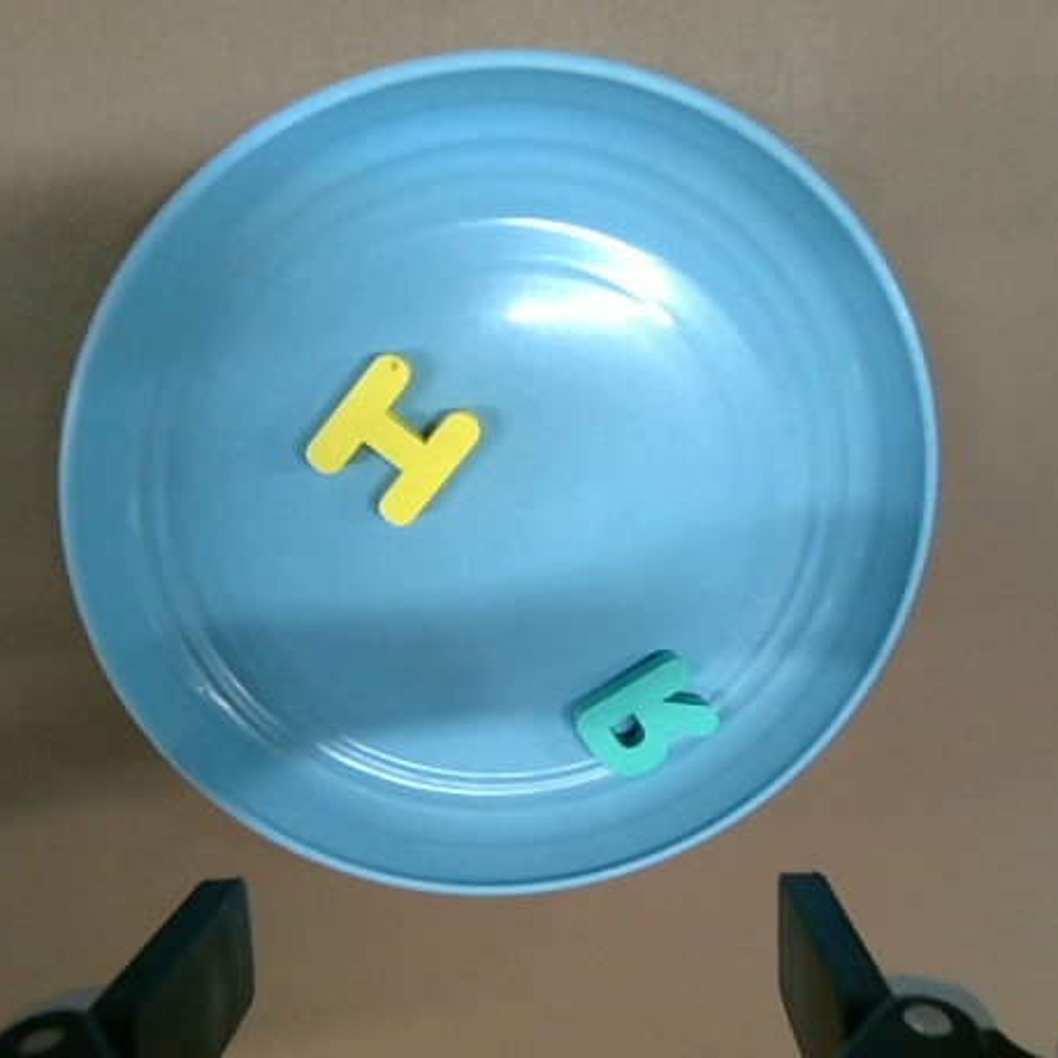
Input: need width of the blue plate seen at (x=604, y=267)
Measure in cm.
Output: 19.3 centimetres.
